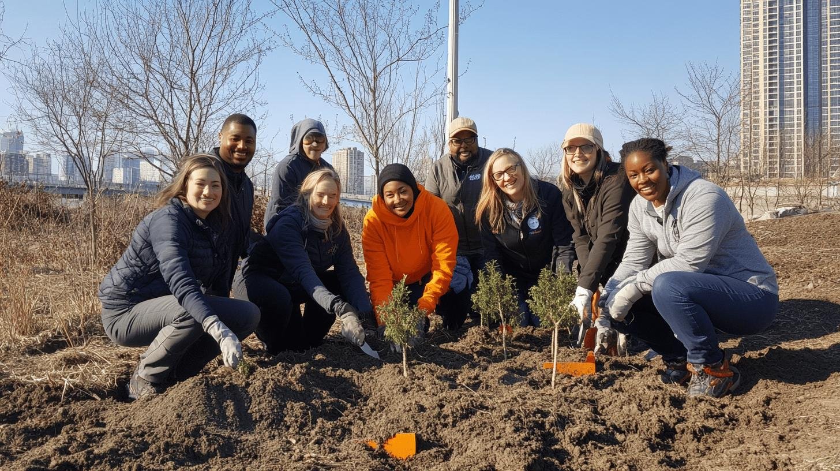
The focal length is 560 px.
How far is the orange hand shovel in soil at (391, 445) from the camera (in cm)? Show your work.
Opposite edges: (365, 443), (417, 441)
Physical size ≈ 24.1 cm
Size in pixels = √((417 - 365)² + (443 - 441)²) = 52 px
Distance from the camera = focal length × physical size / size in pixels = 560 × 24.1 / 52 = 259.5 cm
